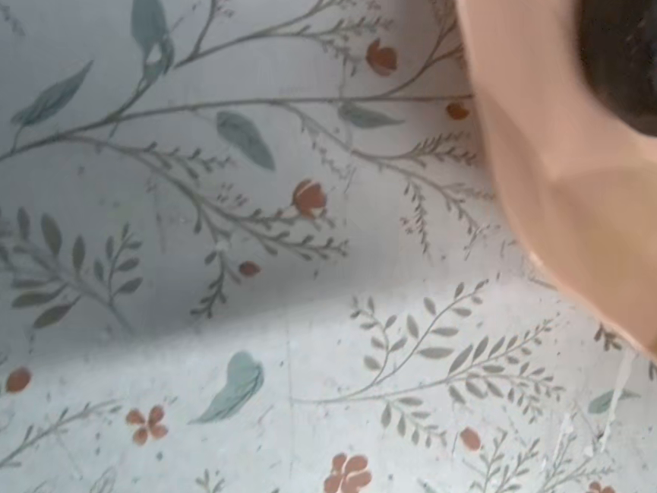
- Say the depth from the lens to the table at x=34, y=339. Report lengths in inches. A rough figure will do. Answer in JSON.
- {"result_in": 7}
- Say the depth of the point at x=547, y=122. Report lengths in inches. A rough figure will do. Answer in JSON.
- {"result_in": 6}
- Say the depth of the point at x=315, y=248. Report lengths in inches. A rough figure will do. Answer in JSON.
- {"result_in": 7}
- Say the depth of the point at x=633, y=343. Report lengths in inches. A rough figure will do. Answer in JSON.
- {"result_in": 5}
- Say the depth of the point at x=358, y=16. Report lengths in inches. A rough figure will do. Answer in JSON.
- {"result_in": 8}
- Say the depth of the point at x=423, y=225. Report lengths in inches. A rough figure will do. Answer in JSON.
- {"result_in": 7}
